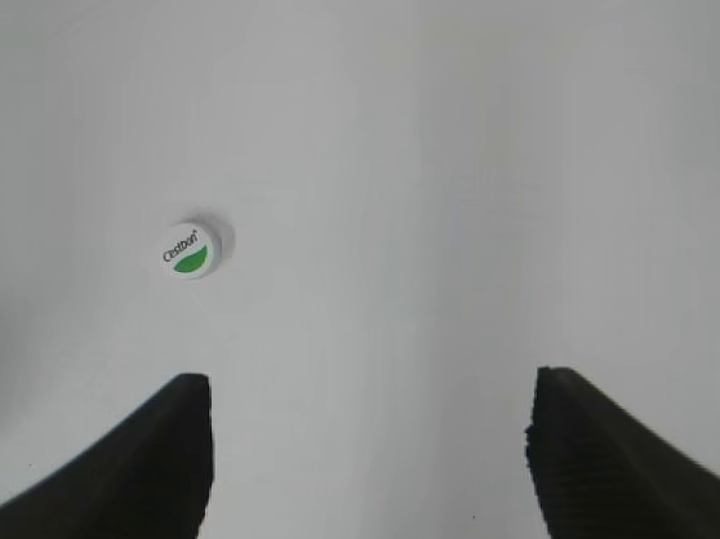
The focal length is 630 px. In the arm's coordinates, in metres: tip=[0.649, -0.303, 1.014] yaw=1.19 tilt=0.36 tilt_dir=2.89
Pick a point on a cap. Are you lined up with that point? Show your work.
Cap: at (192, 249)
Going straight down, the gripper lands at: (385, 302)
Gap right in the image ≈ -0.101 m
Gap up in the image ≈ 0.029 m
Image right, in the arm's axes = (cos(yaw), sin(yaw)) = (cos(1.19), sin(1.19)) = (0.372, 0.928)
Image up, in the arm's axes = (-sin(yaw), cos(yaw)) = (-0.928, 0.372)
Move = gap right × image right + gap up × image up = -0.101 × (0.372, 0.928) + 0.029 × (-0.928, 0.372) = (-0.064, -0.083) m
Goal = tip + move = (0.649, -0.303) + (-0.064, -0.083) = (0.585, -0.386) m
Length of the move = √((-0.064)² + (-0.083)²) = 0.105 m
Lined up (within 0.02 m)? 0.105 ≥ 0.02, so no
